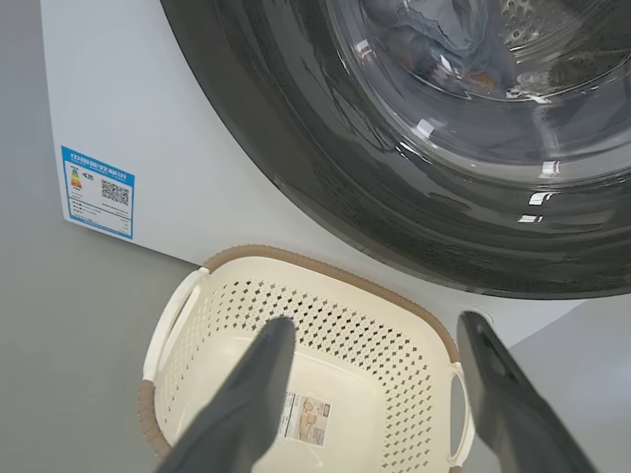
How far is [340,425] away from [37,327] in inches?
12.53

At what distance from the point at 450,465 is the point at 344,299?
19.3cm

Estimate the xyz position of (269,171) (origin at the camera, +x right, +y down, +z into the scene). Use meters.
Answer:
(-0.034, -0.049, 0.332)

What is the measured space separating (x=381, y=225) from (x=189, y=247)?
23.7 cm

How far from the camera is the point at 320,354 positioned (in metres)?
0.505

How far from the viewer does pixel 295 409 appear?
0.462 meters

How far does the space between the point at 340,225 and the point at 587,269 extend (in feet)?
0.692

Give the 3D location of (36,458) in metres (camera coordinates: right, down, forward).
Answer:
(-0.230, 0.184, 0.369)

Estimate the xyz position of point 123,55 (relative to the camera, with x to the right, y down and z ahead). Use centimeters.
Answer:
(-13.6, -12.9, 32.4)

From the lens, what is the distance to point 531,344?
0.656m

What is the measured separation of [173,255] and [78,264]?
92mm

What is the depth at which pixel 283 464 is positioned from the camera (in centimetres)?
42.6

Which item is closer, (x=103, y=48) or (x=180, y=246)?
(x=103, y=48)

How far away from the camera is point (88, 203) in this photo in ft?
1.509

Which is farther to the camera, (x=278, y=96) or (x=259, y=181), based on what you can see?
(x=259, y=181)

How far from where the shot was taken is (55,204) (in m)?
0.509

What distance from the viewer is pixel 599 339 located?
74.0 cm

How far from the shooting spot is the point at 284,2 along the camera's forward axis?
0.256 meters

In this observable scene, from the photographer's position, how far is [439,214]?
1.092ft

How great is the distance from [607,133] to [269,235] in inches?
12.82

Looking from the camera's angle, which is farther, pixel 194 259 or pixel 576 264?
pixel 194 259
